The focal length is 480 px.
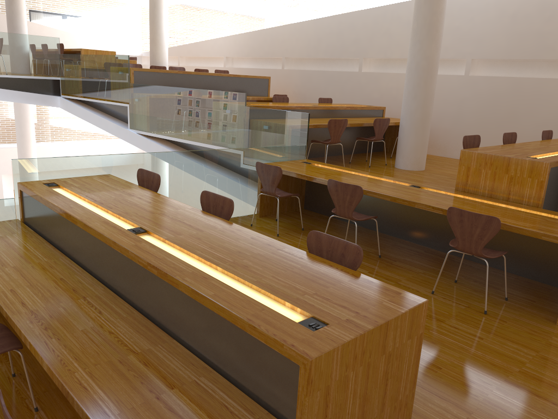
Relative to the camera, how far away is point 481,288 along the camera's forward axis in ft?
12.6

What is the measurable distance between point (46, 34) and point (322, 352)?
1460 cm

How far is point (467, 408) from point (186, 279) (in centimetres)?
150

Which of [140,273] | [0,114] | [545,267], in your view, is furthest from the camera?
[0,114]

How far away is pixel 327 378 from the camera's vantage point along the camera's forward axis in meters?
1.70

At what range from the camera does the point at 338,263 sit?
2.60m

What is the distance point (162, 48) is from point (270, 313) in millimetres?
10756

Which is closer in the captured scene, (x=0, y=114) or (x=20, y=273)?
(x=20, y=273)

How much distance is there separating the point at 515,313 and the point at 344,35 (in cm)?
752

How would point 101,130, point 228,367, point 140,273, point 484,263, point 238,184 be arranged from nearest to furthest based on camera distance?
point 228,367, point 140,273, point 484,263, point 238,184, point 101,130

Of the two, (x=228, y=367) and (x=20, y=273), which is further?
(x=20, y=273)

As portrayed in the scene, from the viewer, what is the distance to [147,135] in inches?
325

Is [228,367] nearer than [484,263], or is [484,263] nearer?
[228,367]

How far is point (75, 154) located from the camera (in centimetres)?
1480

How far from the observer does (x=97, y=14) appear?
1453 cm

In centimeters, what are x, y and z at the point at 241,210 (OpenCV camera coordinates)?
(-42, 1, 541)

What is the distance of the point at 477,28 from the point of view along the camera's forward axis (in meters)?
7.75

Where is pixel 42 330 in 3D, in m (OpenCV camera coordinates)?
(-1.12, 0.57, 2.29)

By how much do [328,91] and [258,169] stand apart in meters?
5.76

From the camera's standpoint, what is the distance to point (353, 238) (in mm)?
4883

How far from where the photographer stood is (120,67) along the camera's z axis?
8.26m

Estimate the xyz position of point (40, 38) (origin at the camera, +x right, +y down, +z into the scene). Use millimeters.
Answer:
(-4641, -3318, 9386)

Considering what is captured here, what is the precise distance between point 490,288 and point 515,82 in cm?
484
